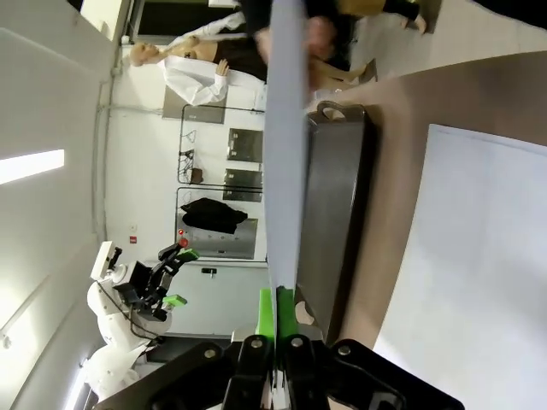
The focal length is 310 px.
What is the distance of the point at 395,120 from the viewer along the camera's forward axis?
0.343 meters

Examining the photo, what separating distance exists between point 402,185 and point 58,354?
3.586 metres

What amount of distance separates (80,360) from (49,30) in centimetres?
370.3

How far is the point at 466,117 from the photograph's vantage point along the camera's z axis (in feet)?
0.744

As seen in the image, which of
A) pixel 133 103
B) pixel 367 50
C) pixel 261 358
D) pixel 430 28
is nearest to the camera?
pixel 261 358

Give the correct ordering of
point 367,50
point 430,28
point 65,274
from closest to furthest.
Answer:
1. point 430,28
2. point 367,50
3. point 65,274

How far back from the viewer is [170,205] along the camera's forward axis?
414.8cm

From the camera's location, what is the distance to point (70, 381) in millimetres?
2653

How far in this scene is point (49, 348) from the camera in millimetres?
2296

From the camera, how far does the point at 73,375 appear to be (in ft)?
9.021

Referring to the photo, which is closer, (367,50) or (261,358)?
(261,358)

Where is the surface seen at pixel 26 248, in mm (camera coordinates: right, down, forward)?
(-2143, 299, 2040)

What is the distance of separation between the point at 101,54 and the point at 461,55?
12.448ft

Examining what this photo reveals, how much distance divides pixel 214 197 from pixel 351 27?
9.264 feet

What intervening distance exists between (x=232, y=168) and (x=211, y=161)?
0.296 m

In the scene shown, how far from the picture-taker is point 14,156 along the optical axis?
1.786 metres

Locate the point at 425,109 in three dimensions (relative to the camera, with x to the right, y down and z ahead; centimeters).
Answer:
(15.8, -11.0, 28.5)

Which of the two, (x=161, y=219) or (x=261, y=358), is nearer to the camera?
(x=261, y=358)

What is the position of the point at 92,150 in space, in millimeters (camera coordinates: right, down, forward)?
(-2329, -813, 3417)

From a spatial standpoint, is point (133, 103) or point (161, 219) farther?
point (161, 219)

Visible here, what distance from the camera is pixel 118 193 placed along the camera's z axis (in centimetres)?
395.2

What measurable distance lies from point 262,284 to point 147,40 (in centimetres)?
403.4

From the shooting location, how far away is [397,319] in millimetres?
314
